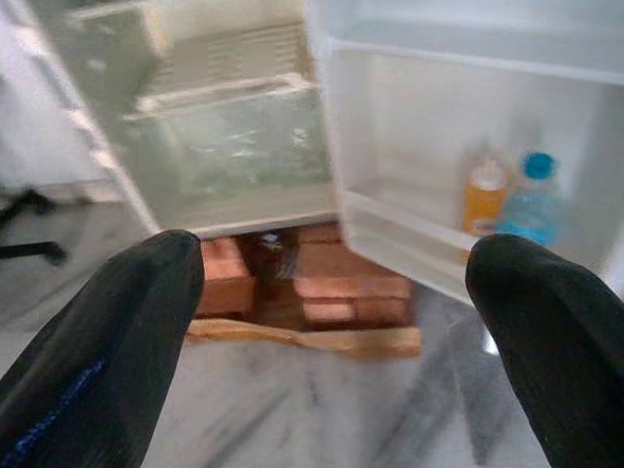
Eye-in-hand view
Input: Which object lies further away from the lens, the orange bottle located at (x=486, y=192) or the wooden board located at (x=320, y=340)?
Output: the wooden board
